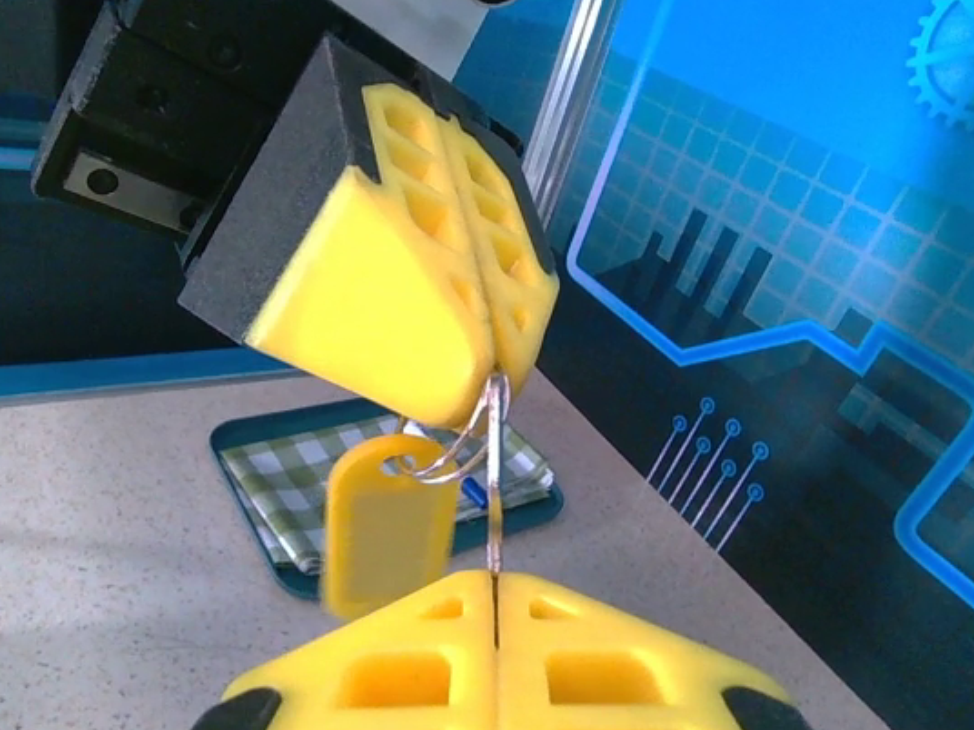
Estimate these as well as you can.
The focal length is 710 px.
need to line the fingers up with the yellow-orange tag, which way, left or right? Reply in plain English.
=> For the yellow-orange tag, it's left.
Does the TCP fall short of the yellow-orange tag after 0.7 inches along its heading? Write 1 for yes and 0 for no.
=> 1
